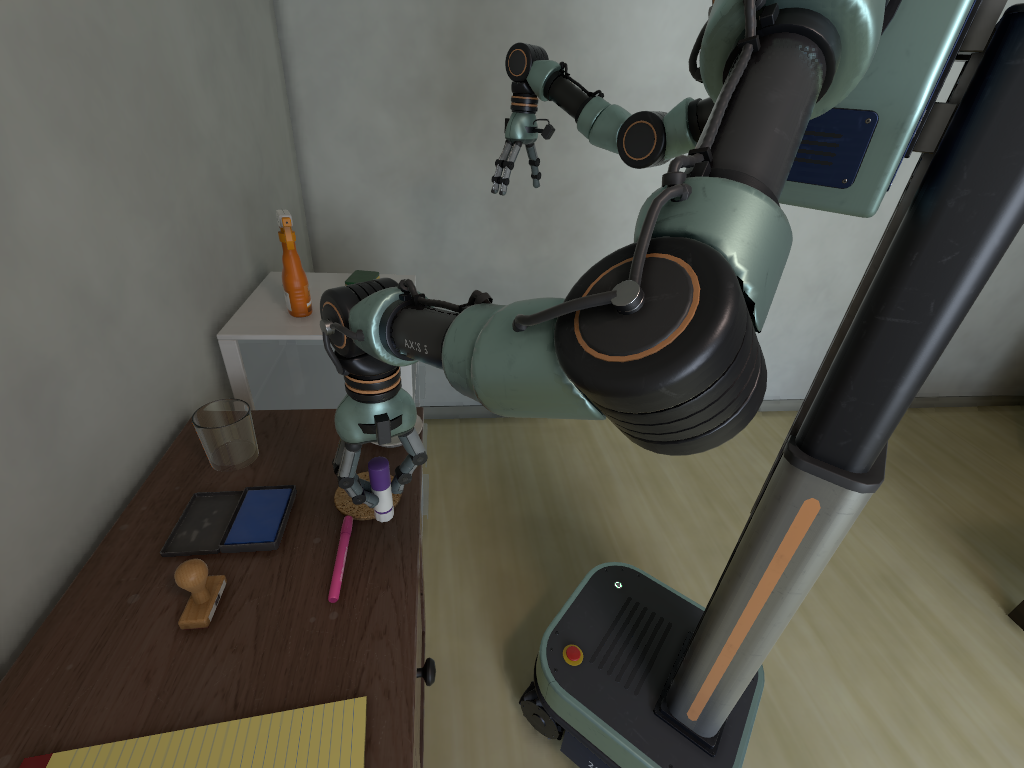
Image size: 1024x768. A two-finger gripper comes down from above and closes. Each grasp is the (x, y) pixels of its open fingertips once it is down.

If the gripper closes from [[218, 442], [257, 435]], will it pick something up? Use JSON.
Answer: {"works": false, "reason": "finger_hits_object"}

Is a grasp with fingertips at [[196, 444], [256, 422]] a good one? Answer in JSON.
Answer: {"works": true}

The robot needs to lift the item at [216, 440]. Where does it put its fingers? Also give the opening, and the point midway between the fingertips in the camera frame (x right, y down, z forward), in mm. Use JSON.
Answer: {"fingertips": [[197, 447], [258, 431]], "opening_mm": 83, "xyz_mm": [-438, 86, 733]}

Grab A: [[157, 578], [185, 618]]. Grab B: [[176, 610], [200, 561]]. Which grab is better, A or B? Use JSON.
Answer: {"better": "B", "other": "slips"}

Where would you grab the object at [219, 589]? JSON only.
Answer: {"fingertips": [[159, 587], [230, 581]]}

